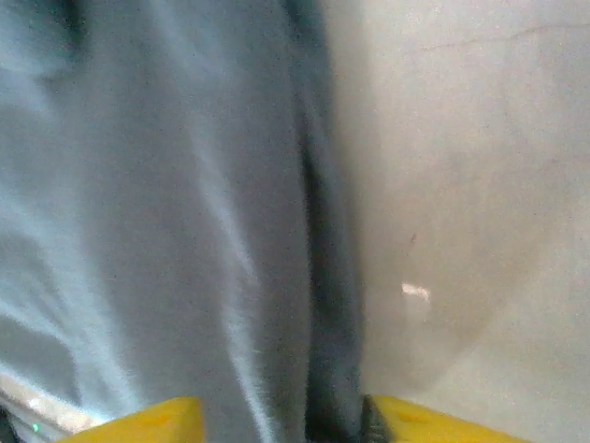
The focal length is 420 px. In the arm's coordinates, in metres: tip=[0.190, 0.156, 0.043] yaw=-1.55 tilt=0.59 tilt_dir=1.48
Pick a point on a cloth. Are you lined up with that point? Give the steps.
Cloth: at (142, 231)
Where the gripper would land: (335, 357)
Offset right in the image ≈ -0.070 m
Offset up in the image ≈ 0.024 m
Image right, in the arm's axes = (cos(yaw), sin(yaw)) = (cos(-1.55), sin(-1.55)) = (0.021, -1.000)
Image up, in the arm's axes = (-sin(yaw), cos(yaw)) = (1.000, 0.021)
Move = offset right · image right + offset up · image up = -0.070 · (0.021, -1.000) + 0.024 · (1.000, 0.021) = (0.023, 0.071) m
Goal = tip + move = (0.190, 0.156) + (0.023, 0.071) = (0.213, 0.227) m
Distance to move = √(0.023² + 0.071²) = 0.075 m
Lined up (within 0.02 m)? 0.075 ≥ 0.02, so no
